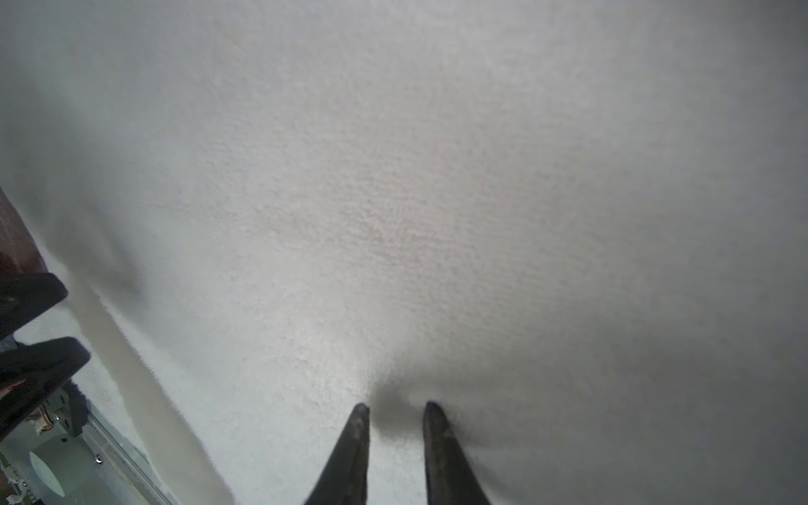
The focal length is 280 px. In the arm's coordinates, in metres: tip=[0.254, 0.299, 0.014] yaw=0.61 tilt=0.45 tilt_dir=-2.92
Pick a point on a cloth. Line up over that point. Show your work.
Cloth: at (478, 205)
Spot straight below the gripper: (398, 401)
Offset right in the picture ≈ 0.022 m
Offset up in the picture ≈ 0.066 m
Picture right, in the arm's axes = (cos(yaw), sin(yaw)) = (cos(0.61), sin(0.61)) = (0.820, 0.573)
Picture up, in the arm's axes = (-sin(yaw), cos(yaw)) = (-0.573, 0.820)
Move = offset right × picture right + offset up × picture up = 0.022 × (0.820, 0.573) + 0.066 × (-0.573, 0.820) = (-0.020, 0.067) m
Target = tip + move = (0.254, 0.299) + (-0.020, 0.067) = (0.234, 0.366) m
Length of the move = √((-0.020)² + 0.067²) = 0.070 m
Lined up to begin with (within 0.02 m)? 0.070 ≥ 0.02, so no
